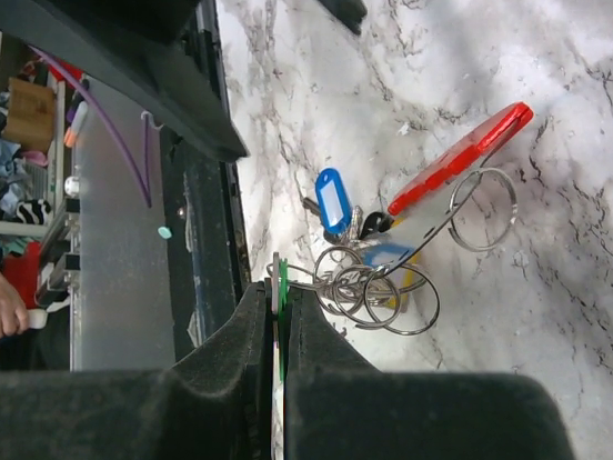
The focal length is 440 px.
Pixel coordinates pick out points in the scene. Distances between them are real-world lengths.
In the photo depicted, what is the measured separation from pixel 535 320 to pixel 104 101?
78.9 centimetres

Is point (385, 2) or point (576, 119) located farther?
point (385, 2)

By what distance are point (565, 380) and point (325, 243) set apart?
162mm

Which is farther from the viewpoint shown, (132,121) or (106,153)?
(106,153)

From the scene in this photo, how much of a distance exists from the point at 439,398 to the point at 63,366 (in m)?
1.088

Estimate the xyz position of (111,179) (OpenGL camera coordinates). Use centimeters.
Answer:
(-31.6, 8.2, -70.1)

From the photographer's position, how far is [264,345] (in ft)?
0.300

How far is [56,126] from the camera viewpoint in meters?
2.246

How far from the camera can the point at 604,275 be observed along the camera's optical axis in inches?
6.77

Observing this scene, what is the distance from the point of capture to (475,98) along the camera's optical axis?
223mm

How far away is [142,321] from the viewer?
1.776 ft

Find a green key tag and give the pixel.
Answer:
[281,269]

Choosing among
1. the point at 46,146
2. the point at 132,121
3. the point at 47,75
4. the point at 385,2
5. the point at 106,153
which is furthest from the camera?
the point at 47,75

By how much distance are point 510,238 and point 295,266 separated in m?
0.159

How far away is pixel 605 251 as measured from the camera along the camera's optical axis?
0.173 meters

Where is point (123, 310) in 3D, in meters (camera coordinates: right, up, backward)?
(-0.253, -0.111, -0.597)

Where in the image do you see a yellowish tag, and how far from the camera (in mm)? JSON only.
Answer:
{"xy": [405, 281], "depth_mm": 239}

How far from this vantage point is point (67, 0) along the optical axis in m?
0.147

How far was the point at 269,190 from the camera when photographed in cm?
35.7

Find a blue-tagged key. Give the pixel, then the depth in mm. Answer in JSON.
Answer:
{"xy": [332, 200], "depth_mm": 294}
